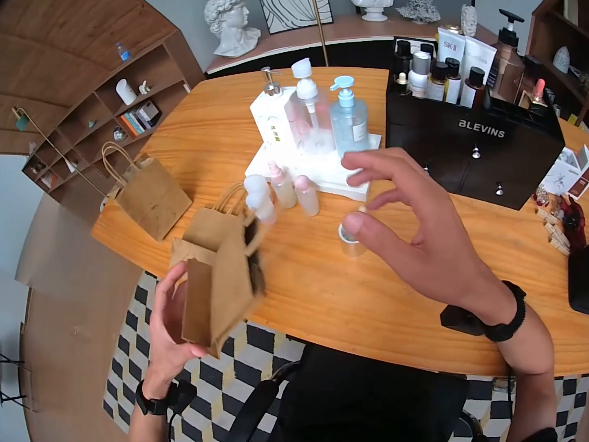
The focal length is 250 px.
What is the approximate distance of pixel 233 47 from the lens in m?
1.64

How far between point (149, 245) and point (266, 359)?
0.78 metres

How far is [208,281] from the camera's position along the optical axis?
0.30 meters

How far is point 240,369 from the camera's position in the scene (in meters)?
1.02

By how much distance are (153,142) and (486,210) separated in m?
0.99

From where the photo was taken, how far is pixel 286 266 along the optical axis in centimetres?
41.1

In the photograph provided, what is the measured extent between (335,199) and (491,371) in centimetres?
40.2

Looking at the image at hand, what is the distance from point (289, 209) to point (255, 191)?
0.266 ft

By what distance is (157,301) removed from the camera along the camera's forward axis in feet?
0.84

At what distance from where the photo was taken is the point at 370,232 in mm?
170

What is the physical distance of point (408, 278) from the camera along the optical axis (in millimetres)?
164

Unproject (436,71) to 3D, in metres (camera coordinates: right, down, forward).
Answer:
(0.190, -0.208, 0.255)

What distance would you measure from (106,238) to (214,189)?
0.38m

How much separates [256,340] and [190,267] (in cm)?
91.1

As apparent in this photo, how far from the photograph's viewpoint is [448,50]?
0.826 feet

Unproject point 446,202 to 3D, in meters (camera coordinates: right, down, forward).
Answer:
(0.106, -0.014, 0.151)

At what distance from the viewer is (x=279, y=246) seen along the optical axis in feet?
1.42

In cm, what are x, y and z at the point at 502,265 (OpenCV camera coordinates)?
(34.6, 7.1, 30.4)
